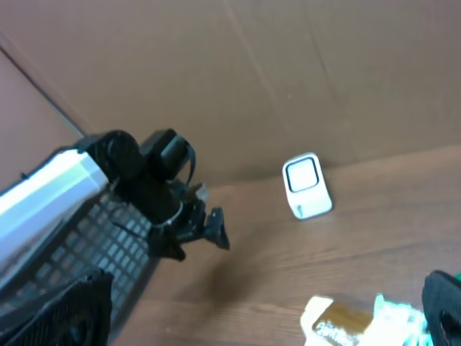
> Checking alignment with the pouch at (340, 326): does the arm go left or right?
right
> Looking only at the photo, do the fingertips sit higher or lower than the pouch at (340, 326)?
higher
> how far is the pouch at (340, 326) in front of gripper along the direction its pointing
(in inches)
9.2 inches
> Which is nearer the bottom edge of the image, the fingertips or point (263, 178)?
the fingertips
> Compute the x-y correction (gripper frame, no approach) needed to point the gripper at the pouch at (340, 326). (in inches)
right by 3.5 inches / down by 12.0 inches
